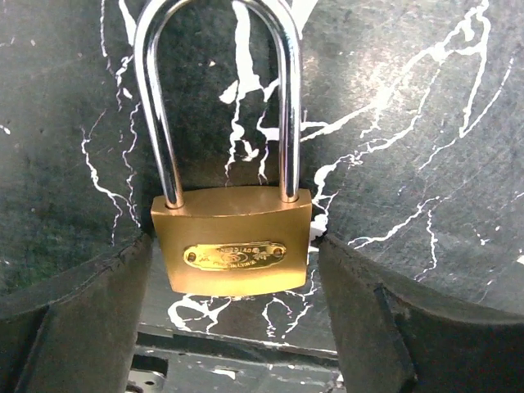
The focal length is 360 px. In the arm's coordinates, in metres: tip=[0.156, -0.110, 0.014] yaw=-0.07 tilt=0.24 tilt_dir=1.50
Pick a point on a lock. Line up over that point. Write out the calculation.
Lock: at (232, 229)
Spot straight below the gripper: (233, 242)
Error right in the picture ≈ 0.000 m
Error up in the picture ≈ 0.021 m
Picture right, in the arm's axes = (cos(yaw), sin(yaw)) = (cos(-0.07), sin(-0.07)) = (0.998, -0.070)
Picture up, in the arm's axes = (-sin(yaw), cos(yaw)) = (0.070, 0.998)
Move = error right × picture right + error up × picture up = 0.000 × (0.998, -0.070) + 0.021 × (0.070, 0.998) = (0.001, 0.021) m
New position = tip + move = (0.156, -0.110) + (0.001, 0.021) = (0.157, -0.089) m
Length of the move = √(0.001² + 0.021²) = 0.021 m
Lined up before the move (within 0.02 m)? 0.021 ≥ 0.02, so no
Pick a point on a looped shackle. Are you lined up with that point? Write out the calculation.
Looped shackle: at (145, 59)
Spot straight below the gripper: (233, 242)
Error right in the picture ≈ -0.024 m
Error up in the picture ≈ 0.075 m
Picture right, in the arm's axes = (cos(yaw), sin(yaw)) = (cos(-0.07), sin(-0.07)) = (0.998, -0.070)
Picture up, in the arm's axes = (-sin(yaw), cos(yaw)) = (0.070, 0.998)
Move = error right × picture right + error up × picture up = -0.024 × (0.998, -0.070) + 0.075 × (0.070, 0.998) = (-0.019, 0.077) m
New position = tip + move = (0.156, -0.110) + (-0.019, 0.077) = (0.137, -0.033) m
Length of the move = √((-0.019)² + 0.077²) = 0.079 m
Lined up (within 0.02 m)? 0.079 ≥ 0.02, so no
